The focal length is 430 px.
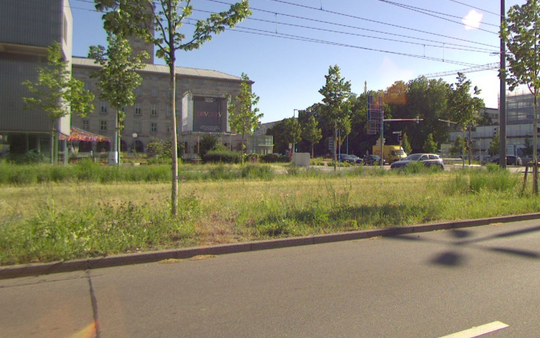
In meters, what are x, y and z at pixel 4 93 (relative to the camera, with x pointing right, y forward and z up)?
(-18.54, 32.47, 5.16)

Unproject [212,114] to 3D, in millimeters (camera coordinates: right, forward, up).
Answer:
(-6964, 54266, 6554)

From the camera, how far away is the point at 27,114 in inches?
1299

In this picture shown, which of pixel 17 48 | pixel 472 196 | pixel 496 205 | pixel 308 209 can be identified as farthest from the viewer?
pixel 17 48

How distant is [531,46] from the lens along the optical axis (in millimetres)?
11261

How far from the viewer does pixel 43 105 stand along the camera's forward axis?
93.0 ft

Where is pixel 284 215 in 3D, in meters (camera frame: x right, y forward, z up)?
(0.29, 7.80, -0.81)

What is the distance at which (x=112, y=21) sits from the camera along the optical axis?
7.10m

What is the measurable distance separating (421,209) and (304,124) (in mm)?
48427

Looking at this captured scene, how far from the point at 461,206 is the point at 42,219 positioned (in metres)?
7.77

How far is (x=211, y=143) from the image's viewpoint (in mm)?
54559

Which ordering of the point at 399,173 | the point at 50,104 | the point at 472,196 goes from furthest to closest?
the point at 50,104 > the point at 399,173 > the point at 472,196

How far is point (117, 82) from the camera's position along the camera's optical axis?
56.4 feet

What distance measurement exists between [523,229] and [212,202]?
5951mm

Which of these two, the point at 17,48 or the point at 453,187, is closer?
the point at 453,187

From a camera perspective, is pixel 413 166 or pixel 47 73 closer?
pixel 413 166

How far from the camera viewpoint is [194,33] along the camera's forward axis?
7.45 metres

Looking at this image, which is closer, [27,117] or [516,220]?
[516,220]

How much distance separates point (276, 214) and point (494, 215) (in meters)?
4.40

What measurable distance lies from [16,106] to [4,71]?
2.43 m

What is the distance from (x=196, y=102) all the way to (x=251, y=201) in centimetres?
4557

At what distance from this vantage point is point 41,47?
116ft

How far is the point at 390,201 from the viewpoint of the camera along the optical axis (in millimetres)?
9628
